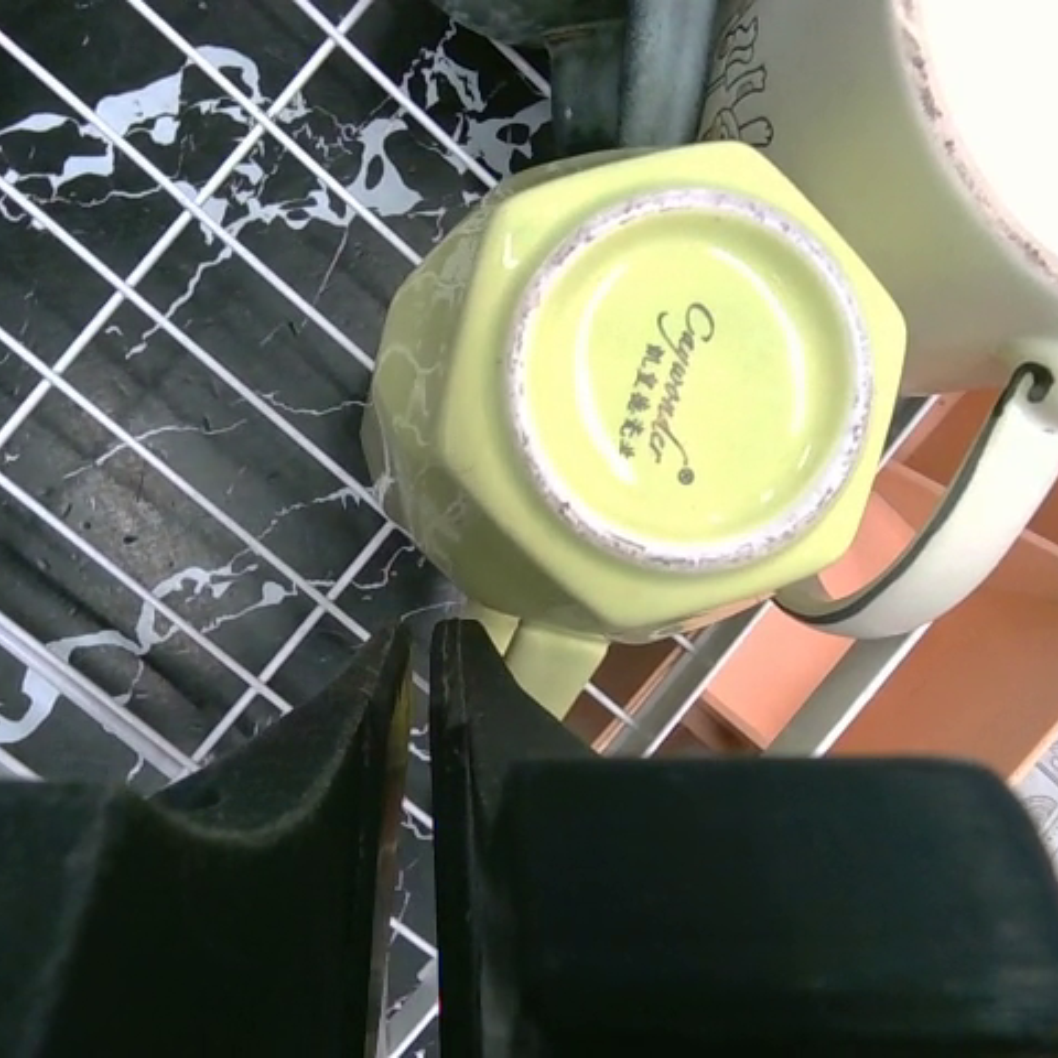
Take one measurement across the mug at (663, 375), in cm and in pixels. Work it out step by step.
Actual size ≈ 7.1 cm
Edge pixels: (431, 558), (839, 238)
Size in the image = √((839 − 431)² + (558 − 238)²) = 519 px
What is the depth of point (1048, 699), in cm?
20.2
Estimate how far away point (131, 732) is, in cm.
25.7
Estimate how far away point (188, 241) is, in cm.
24.6
